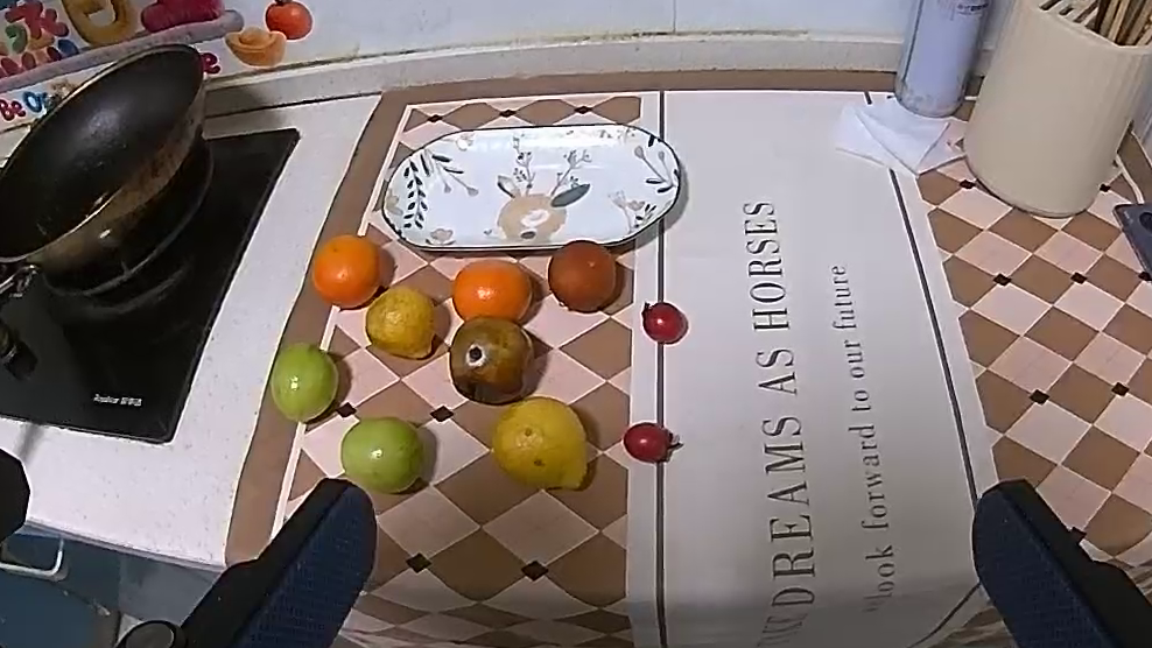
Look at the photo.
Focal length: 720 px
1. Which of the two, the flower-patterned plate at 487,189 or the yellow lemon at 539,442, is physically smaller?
the yellow lemon
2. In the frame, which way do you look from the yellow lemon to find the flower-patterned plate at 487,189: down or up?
up
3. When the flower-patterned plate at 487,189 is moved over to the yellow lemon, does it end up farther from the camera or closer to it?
closer
